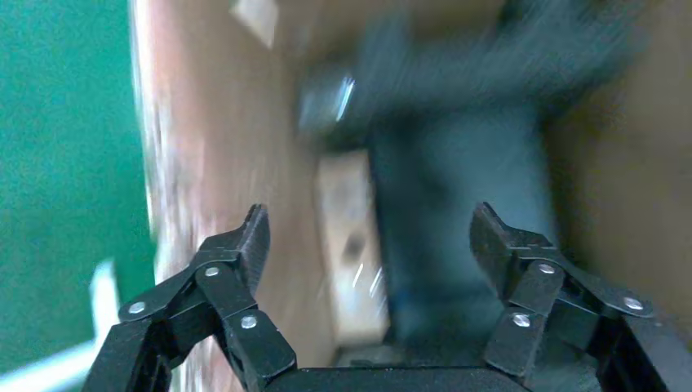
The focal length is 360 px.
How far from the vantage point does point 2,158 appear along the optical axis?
1.359 feet

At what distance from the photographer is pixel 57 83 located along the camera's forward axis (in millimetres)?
409

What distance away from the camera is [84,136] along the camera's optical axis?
0.405 m

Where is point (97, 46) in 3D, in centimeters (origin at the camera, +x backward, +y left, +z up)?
(-40.0, 28.4, 17.6)

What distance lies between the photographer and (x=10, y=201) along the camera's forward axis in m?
0.412

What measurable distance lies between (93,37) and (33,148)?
14.7 cm

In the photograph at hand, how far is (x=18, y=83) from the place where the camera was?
415 millimetres

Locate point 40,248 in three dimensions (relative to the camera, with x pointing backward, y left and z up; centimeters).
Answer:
(-40.9, 35.6, -5.6)

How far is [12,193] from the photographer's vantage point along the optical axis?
41.2 centimetres

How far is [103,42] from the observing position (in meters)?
0.399

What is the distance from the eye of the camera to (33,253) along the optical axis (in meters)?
0.410

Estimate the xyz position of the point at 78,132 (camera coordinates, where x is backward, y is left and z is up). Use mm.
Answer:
(-406, 309, 78)

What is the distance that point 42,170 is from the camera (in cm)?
40.9
